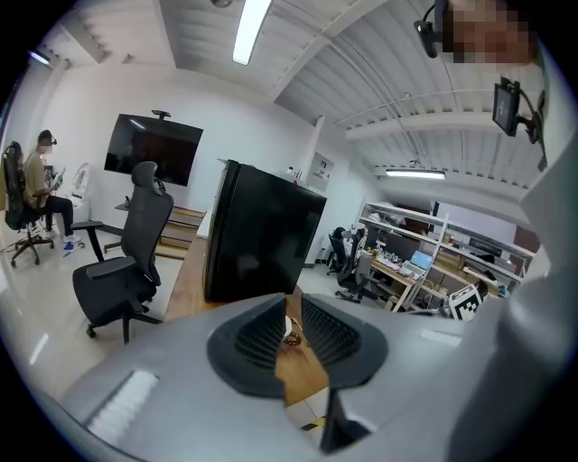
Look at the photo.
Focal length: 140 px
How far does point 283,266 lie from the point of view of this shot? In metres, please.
around 0.520m
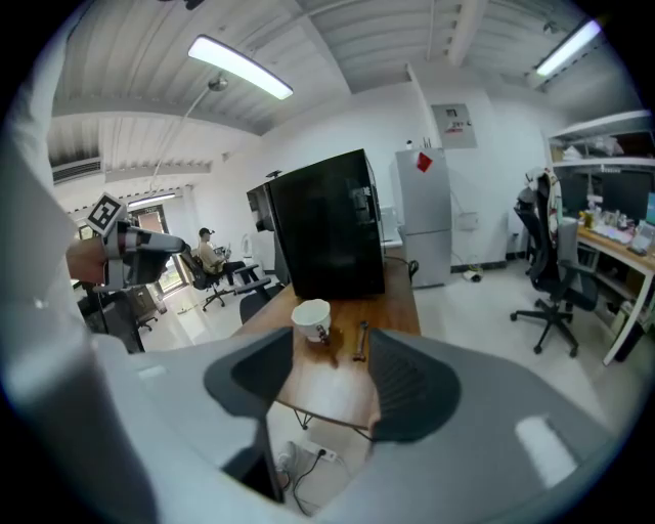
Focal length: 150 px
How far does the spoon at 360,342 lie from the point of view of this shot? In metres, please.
around 0.355m
